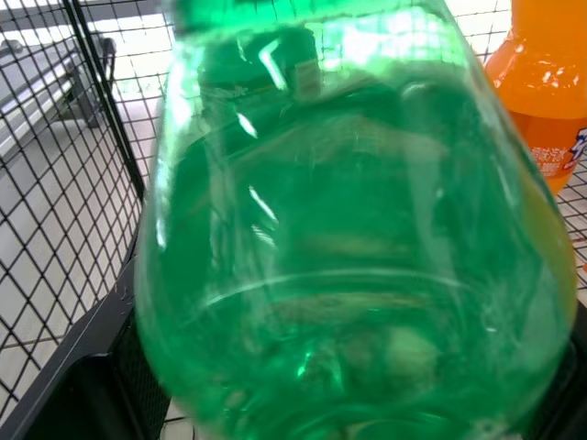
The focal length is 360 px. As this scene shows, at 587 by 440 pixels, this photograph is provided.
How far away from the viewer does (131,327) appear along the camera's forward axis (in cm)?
7.1

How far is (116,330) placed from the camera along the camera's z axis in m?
0.069
